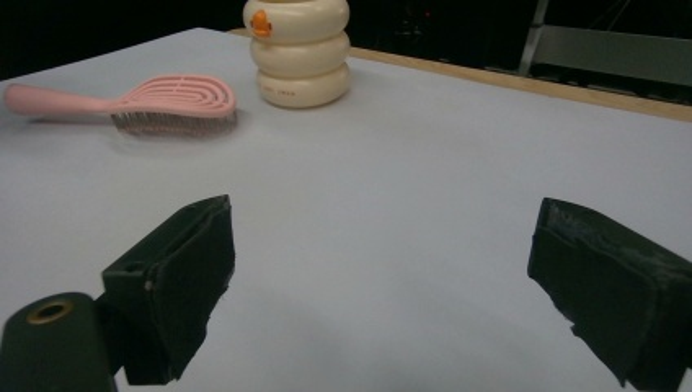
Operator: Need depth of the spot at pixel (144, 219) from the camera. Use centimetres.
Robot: ~24.2 cm
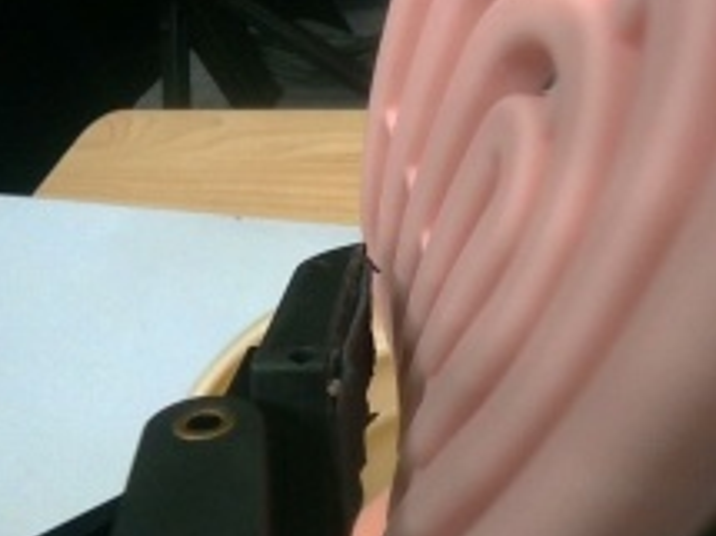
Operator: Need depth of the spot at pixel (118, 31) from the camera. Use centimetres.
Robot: ~126.0 cm
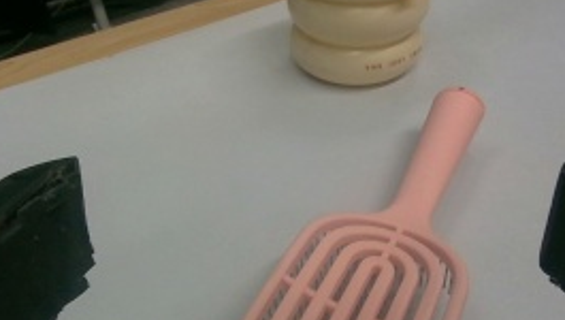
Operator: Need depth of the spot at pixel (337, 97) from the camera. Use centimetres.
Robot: ~34.4 cm
